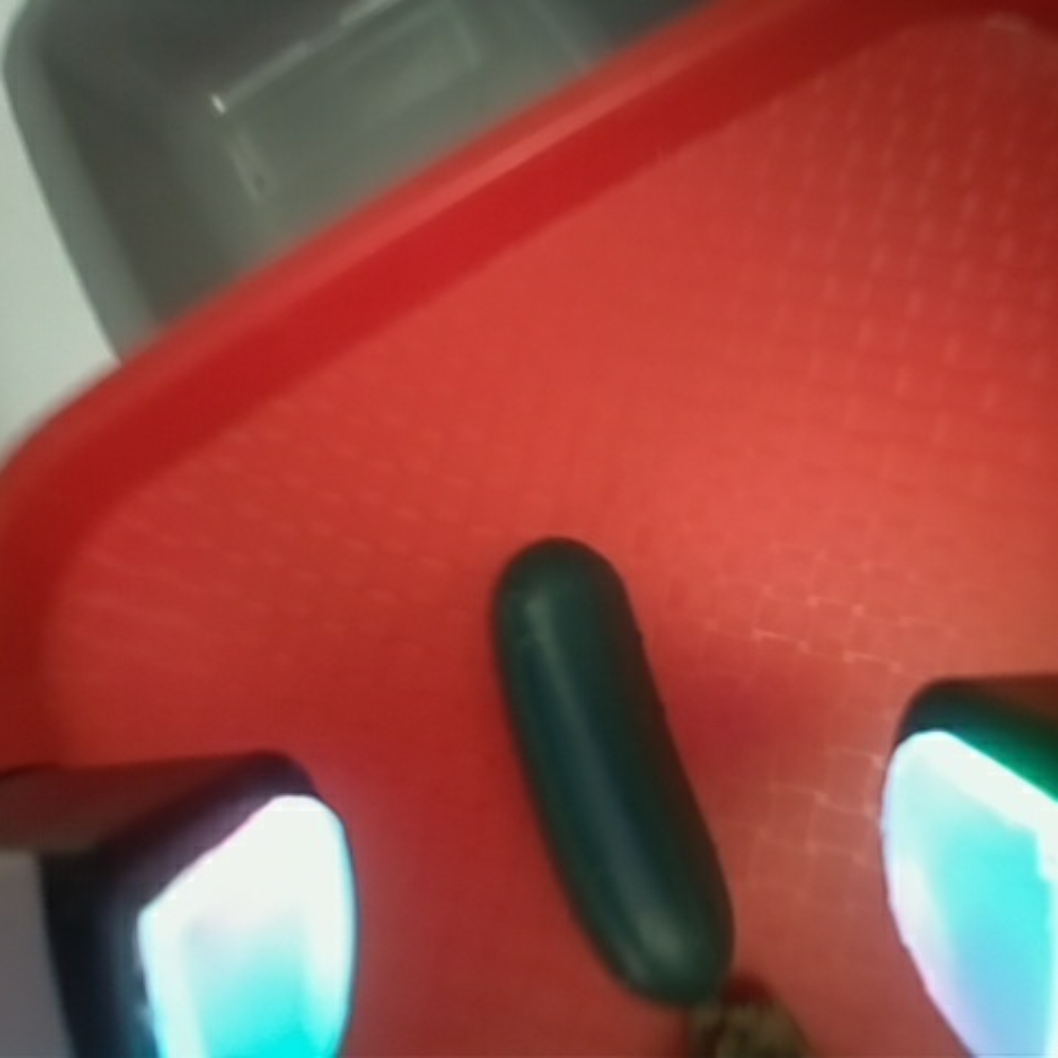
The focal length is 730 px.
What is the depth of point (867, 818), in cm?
12.2
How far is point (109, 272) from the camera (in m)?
0.17
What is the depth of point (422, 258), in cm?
14.0
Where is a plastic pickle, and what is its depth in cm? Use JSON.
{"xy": [602, 763], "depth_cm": 10.8}
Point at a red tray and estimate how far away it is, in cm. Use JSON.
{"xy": [940, 329], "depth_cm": 13.6}
